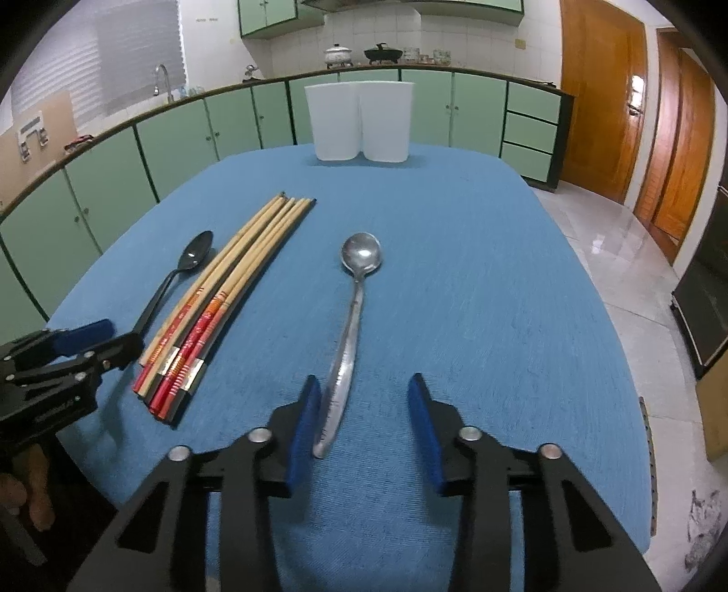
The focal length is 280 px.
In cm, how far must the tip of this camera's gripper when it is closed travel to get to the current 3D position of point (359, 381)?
0.6

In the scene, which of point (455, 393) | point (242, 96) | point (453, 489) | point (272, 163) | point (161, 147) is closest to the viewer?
point (453, 489)

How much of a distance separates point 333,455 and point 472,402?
0.229 ft

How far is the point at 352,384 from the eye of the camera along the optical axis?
133 mm

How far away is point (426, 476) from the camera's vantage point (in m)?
0.101

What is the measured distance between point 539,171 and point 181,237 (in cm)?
211.2

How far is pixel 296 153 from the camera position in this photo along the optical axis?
1.414 feet

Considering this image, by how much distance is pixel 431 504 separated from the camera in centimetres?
9.2

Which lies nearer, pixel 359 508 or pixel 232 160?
pixel 359 508

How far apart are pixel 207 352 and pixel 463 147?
81.14 inches

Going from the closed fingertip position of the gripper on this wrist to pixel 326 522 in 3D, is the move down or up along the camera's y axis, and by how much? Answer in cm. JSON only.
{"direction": "down", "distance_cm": 4.9}

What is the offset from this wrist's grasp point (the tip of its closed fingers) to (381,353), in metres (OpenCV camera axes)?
(0.008, -0.014, 0.017)

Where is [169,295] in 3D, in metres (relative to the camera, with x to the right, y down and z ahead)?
(-0.158, -0.012, 0.187)

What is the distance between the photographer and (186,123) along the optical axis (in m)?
1.070

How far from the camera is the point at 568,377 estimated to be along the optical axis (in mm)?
125

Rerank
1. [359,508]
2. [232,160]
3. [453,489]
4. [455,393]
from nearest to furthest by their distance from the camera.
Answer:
[453,489]
[359,508]
[455,393]
[232,160]

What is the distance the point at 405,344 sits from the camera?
0.488 ft

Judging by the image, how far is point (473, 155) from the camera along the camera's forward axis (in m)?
0.407

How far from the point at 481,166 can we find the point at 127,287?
1.602ft

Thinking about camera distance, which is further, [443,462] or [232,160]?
[232,160]

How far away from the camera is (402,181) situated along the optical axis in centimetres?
30.7

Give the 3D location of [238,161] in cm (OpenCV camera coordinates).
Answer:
(-24.7, -29.1, 45.2)

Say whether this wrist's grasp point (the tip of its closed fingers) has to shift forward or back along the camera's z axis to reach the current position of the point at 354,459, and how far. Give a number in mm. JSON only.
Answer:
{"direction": "back", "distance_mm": 21}

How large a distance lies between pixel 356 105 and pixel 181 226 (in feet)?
0.918

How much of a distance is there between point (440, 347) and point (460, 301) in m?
0.039

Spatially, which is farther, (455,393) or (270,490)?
(455,393)

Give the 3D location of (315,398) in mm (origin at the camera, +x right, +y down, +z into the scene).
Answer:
(-21, 38, 115)
